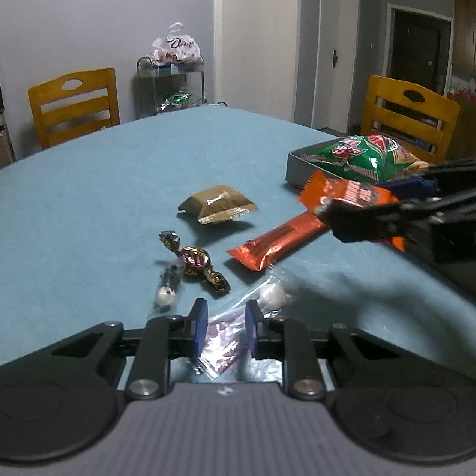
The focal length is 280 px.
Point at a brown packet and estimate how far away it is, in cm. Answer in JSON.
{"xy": [217, 204], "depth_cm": 25.3}
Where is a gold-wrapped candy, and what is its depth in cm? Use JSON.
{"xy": [198, 264], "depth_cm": 21.4}
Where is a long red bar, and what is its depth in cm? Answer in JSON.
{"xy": [279, 239], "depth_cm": 23.4}
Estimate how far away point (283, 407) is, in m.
0.05
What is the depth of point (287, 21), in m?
1.83
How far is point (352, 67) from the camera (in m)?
2.62
